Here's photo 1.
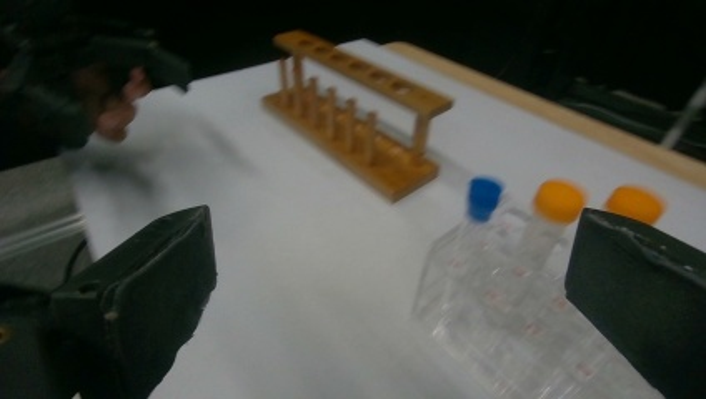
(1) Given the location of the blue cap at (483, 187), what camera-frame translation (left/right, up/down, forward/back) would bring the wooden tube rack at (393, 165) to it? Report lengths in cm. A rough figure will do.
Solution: right: 2 / down: 3 / back: 18
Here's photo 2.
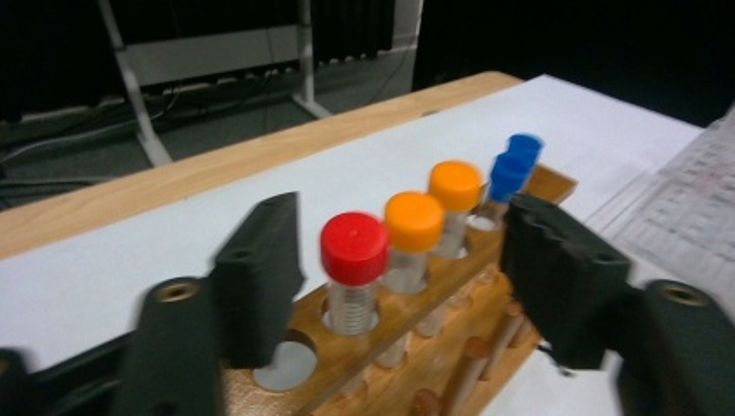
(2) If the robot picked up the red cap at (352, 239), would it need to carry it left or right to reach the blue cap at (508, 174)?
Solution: right
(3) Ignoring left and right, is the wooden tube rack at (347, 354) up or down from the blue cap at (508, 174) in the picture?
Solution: down
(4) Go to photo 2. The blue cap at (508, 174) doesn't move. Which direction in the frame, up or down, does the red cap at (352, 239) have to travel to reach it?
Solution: up
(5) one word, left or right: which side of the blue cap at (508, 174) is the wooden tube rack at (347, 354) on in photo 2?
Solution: left
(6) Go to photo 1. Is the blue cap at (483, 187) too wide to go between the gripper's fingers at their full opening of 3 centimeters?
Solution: No.
